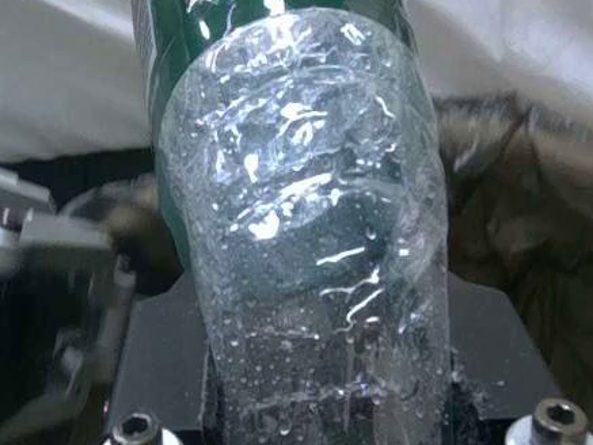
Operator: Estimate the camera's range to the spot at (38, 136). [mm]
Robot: Maybe 429 mm.
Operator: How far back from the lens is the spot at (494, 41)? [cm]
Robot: Estimated at 58.6 cm.
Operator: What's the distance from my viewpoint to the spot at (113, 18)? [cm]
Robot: Roughly 41.5 cm.
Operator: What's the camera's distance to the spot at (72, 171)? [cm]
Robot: 45.1 cm or so.
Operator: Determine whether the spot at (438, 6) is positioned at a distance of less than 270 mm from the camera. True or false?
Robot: false
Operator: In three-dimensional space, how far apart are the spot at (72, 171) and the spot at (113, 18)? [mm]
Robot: About 87 mm apart.
